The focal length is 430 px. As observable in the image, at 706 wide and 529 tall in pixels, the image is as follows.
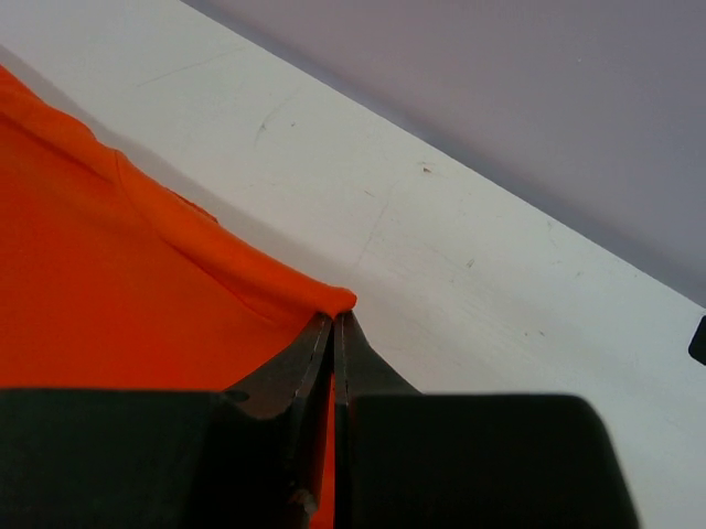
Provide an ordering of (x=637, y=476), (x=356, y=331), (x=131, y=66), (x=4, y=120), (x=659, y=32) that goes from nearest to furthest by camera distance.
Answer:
(x=356, y=331) → (x=659, y=32) → (x=637, y=476) → (x=4, y=120) → (x=131, y=66)

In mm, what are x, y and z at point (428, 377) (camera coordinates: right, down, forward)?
(46, 65, 265)

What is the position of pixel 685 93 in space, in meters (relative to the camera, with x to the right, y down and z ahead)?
(0.167, -0.089, 0.215)

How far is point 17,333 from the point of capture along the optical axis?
0.26m

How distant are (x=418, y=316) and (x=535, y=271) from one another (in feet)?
0.29

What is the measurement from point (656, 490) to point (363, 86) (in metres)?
0.34

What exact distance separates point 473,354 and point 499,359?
0.63 inches

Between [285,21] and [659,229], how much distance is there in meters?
0.33

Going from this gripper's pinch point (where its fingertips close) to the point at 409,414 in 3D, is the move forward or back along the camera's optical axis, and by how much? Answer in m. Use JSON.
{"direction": "back", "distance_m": 0.118}

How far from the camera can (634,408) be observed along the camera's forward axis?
0.843ft

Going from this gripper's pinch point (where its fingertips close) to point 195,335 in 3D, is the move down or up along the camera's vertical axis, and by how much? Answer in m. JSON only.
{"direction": "down", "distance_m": 0.023}

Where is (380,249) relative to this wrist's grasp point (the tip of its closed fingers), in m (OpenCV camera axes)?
(0.025, -0.031, 0.151)

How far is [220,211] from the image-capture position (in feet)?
1.03

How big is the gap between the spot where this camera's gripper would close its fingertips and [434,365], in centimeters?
13.8

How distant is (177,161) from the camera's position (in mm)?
333

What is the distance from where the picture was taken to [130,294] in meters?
0.27

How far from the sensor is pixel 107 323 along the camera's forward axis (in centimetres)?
26.7

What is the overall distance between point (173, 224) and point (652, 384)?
0.32m

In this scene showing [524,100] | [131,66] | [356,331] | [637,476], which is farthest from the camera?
[131,66]

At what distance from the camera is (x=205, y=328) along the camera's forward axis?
26.5cm

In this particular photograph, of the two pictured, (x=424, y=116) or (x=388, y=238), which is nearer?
(x=388, y=238)

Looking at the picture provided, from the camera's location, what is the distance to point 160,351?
0.851 feet

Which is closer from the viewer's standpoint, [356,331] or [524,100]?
[356,331]

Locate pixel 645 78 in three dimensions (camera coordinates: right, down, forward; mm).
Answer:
(151, -100, 221)

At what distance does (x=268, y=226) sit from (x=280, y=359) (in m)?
0.22

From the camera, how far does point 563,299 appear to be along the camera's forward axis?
28.5 centimetres
